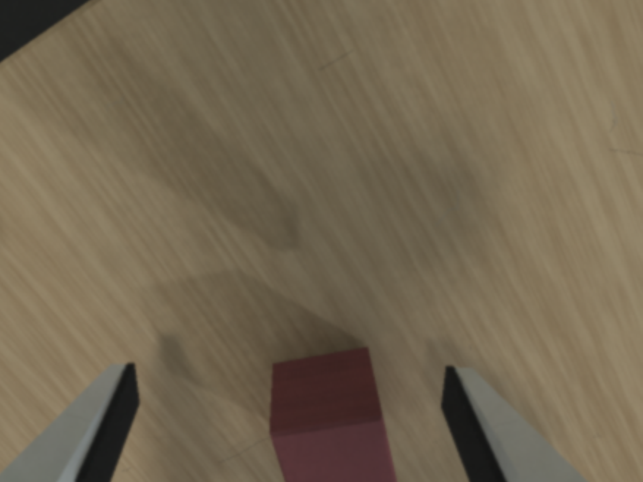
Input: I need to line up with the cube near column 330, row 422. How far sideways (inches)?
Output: That's 0.5 in right.
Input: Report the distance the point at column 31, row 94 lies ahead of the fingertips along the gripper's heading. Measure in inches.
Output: I'd say 1.3 in.
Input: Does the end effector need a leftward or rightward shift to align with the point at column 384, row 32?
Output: Confirmed: right.
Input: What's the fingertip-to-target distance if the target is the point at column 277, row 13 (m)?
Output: The gap is 0.105 m.
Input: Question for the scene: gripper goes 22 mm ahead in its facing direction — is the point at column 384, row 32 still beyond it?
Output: Yes.
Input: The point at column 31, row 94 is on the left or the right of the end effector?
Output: The answer is left.
